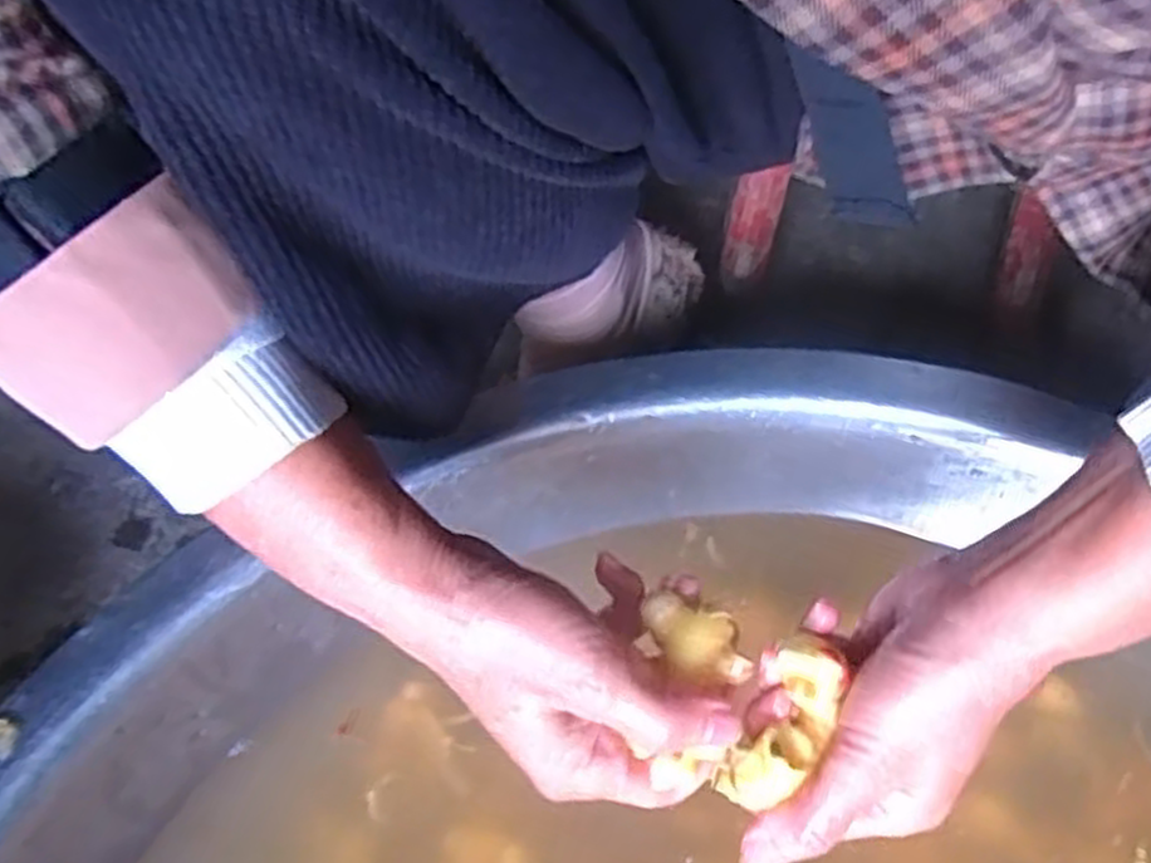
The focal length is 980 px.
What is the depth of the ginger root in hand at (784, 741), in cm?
33.3
